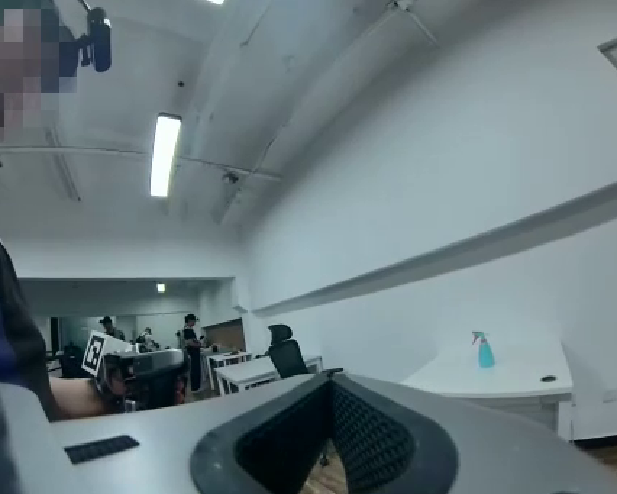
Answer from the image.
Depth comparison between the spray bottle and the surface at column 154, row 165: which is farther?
the surface at column 154, row 165

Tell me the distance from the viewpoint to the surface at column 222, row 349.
~4.59 m

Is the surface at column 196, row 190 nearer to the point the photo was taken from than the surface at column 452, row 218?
no

